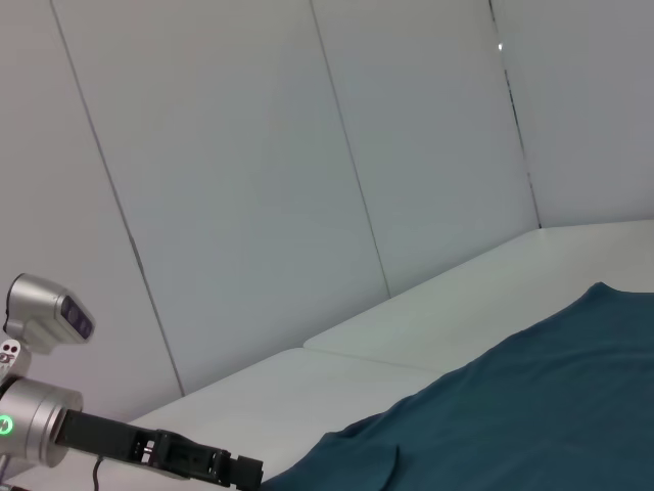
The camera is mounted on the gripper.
(1) Find the distance between the surface at (96, 163) and the camera.
[A] 90.3 centimetres
[B] 160.4 centimetres
Solution: A
(2) Find the distance between the surface at (370, 102) and the camera.
[A] 247.7 centimetres
[B] 114.5 centimetres
[C] 24.5 centimetres
[D] 52.9 centimetres
Solution: B
(3) Find the distance between the surface at (197, 413) and the camera.
[A] 80.5 centimetres
[B] 46.1 centimetres
[C] 26.4 centimetres
[D] 140.5 centimetres
Solution: A
